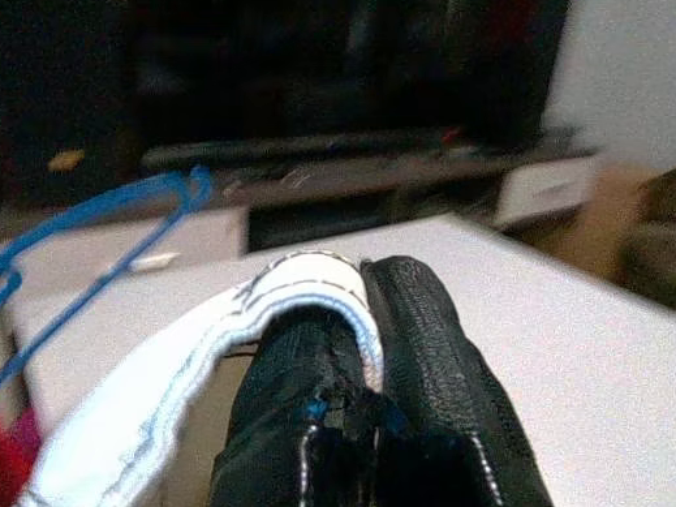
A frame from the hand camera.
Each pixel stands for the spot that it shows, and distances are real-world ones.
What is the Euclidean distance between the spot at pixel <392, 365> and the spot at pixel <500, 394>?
1.4 cm
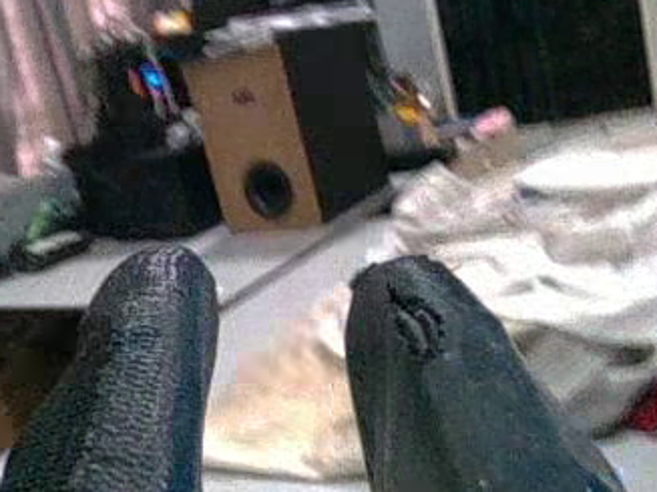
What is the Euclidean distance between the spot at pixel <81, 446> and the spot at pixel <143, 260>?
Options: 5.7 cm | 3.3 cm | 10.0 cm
3.3 cm
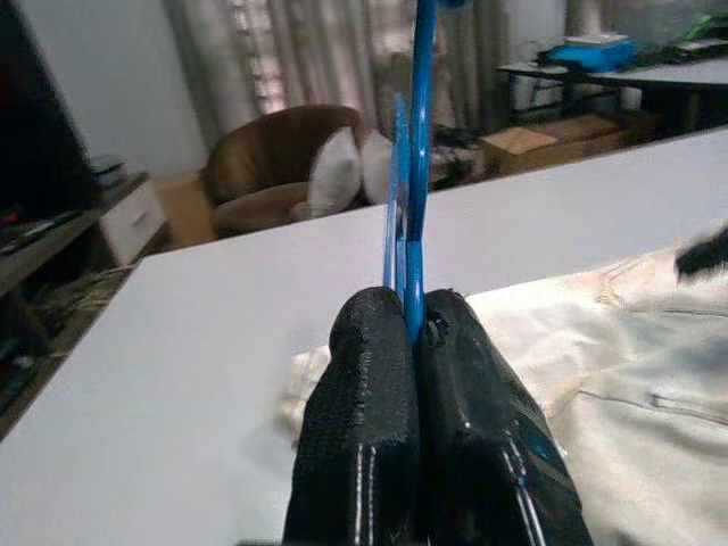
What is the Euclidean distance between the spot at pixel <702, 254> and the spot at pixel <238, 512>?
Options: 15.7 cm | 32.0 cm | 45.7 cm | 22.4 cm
32.0 cm
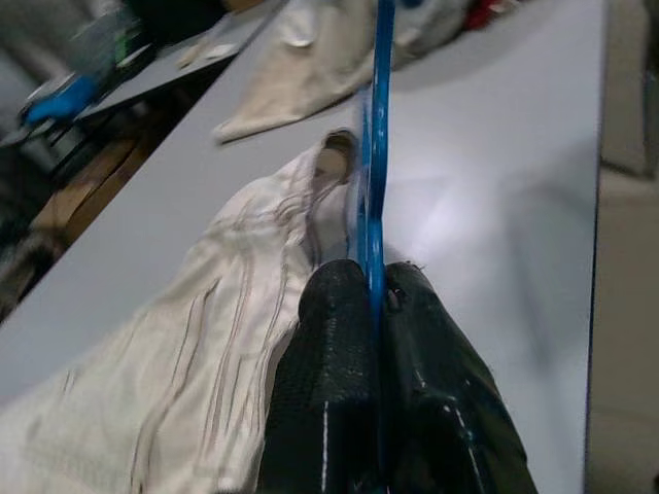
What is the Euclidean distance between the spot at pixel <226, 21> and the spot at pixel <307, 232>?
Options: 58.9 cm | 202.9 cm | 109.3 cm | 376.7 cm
109.3 cm
